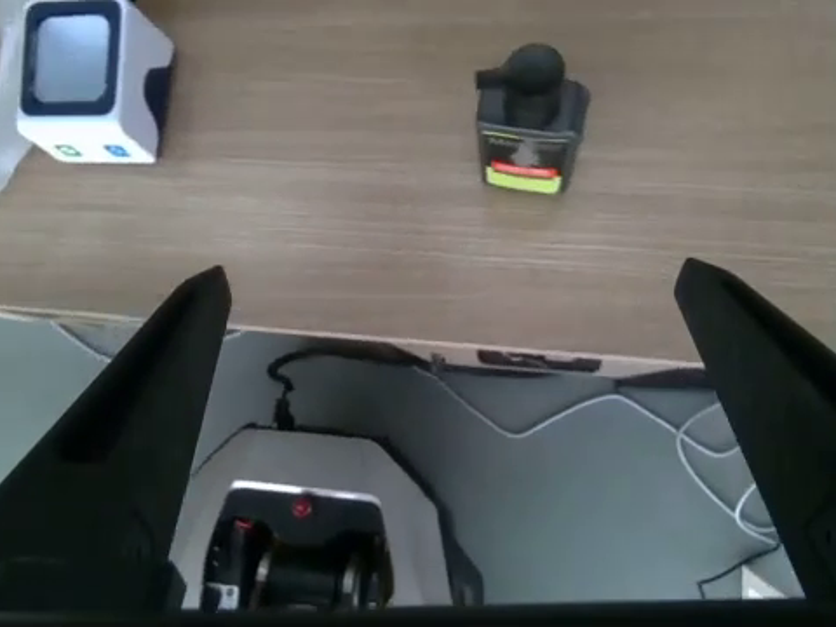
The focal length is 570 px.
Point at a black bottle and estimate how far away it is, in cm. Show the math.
Location: (532, 119)
Opposite edges: (476, 119), (584, 119)
Apparent span = 584 - 476 = 108 px
Actual span ≈ 5.9 cm
Depth = focal length × actual span / apparent span = 570 × 5.9 / 108 = 31.1 cm
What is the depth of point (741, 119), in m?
0.402
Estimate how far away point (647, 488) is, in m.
1.048
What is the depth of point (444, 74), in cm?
44.4
